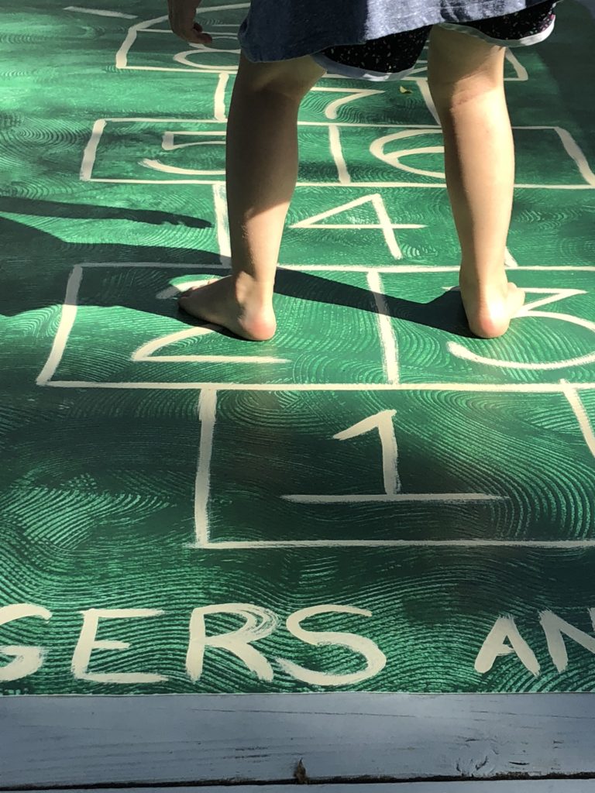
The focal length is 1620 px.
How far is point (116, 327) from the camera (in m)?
2.207
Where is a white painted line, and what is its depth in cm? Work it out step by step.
Location: (393, 498)
Edges: (283, 498), (504, 498)
Span in the image = 504 − 283 = 221 px
True span ≈ 25.6 cm
Depth = focal length × true span ÷ span in the image = 1620 × 25.6 ÷ 221 = 187.7 cm
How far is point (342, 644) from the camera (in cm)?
166.8
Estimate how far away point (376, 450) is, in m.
1.954
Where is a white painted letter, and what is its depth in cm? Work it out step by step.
Location: (333, 639)
Edges: (287, 629), (385, 665)
Span in the image = √((385 − 287)² + (665 − 629)²) = 104 px
True span ≈ 10.7 cm
Depth = focal length × true span ÷ span in the image = 1620 × 10.7 ÷ 104 = 166.7 cm
